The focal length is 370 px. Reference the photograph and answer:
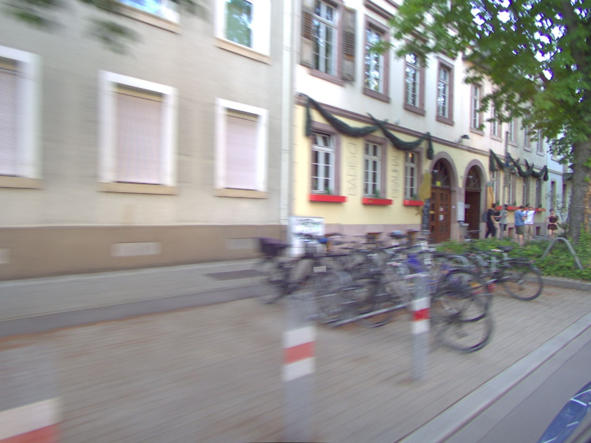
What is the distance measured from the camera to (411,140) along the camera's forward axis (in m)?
13.8

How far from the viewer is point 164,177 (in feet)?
26.4

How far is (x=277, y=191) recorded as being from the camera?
9.97 m

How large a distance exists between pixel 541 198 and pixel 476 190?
29.2 feet

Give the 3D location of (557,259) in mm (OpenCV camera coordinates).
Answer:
(6200, 862, 8824)

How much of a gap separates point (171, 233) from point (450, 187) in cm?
1313

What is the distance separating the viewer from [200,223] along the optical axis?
335 inches

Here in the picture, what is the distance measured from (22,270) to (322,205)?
7509 mm

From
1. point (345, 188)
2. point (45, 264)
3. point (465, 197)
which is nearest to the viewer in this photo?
point (45, 264)

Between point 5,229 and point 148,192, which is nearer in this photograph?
point 5,229

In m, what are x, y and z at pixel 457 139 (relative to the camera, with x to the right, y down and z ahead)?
(7.23, -3.54, 16.50)

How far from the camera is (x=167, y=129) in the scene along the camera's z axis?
7947mm

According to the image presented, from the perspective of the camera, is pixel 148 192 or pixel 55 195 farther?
pixel 148 192

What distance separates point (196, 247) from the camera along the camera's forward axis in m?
8.39

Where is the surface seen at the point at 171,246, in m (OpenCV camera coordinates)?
(-2.71, 0.53, 7.99)

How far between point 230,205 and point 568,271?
311 inches

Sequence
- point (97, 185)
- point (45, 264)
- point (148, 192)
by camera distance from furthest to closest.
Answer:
point (148, 192) → point (97, 185) → point (45, 264)

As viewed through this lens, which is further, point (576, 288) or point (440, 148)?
point (440, 148)

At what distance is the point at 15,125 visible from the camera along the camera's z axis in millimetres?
6289

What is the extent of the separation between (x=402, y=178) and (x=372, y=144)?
194 cm

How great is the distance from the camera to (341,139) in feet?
38.0

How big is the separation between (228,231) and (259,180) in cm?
164

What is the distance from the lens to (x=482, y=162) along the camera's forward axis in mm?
18368
